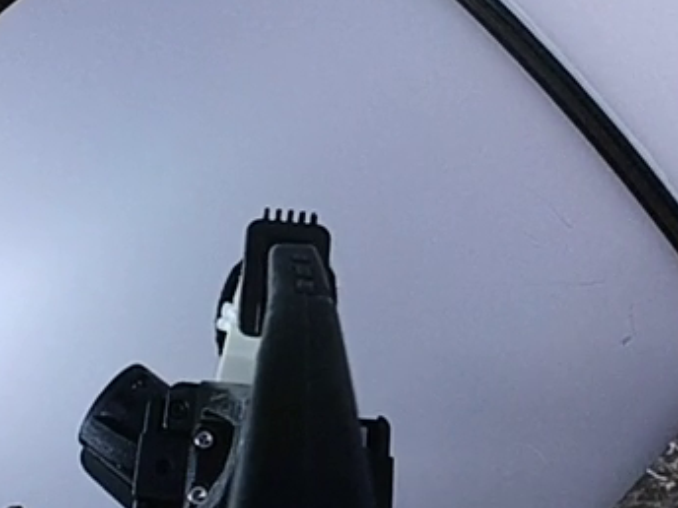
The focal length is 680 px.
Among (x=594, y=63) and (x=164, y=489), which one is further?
(x=594, y=63)

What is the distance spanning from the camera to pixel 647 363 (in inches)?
30.32

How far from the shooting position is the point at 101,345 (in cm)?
69.9

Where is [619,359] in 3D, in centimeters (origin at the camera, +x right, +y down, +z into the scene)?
(34.2, 12.0, 76.6)

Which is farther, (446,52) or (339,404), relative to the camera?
(446,52)

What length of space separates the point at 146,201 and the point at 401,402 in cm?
35.9

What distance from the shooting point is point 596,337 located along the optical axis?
767 millimetres

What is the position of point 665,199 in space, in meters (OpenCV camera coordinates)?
(0.407, -0.075, 0.779)

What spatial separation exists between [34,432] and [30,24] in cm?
49.4

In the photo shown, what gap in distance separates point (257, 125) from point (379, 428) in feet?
1.815

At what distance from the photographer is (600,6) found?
0.662 meters

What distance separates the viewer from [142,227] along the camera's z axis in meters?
0.724

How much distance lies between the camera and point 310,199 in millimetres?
751

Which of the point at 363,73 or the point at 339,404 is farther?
the point at 363,73

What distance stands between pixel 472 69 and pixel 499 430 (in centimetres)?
42.9

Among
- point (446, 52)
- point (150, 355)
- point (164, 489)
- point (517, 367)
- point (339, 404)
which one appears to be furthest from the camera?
point (446, 52)

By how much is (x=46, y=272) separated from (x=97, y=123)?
0.597ft

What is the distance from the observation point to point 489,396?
0.741 meters

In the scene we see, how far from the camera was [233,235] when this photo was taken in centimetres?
73.4

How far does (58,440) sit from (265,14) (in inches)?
21.67

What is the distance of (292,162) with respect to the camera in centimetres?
75.6

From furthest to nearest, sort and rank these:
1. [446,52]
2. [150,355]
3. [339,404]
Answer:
[446,52] > [150,355] > [339,404]

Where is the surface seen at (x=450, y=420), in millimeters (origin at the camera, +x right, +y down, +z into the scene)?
(126, 183, 731)
